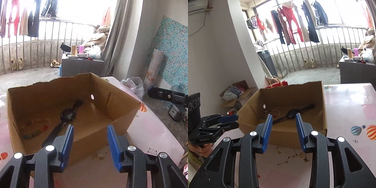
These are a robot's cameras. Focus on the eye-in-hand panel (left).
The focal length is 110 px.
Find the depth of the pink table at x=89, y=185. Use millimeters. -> Approximately 159 millimeters.
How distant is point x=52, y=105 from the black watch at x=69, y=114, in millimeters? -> Approximately 68 millimeters.
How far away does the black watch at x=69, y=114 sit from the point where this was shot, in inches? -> Approximately 12.4 inches.
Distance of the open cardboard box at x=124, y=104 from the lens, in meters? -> Approximately 0.293 meters.
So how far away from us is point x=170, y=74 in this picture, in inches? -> Approximately 55.5 inches.
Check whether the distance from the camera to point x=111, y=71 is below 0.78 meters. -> No.
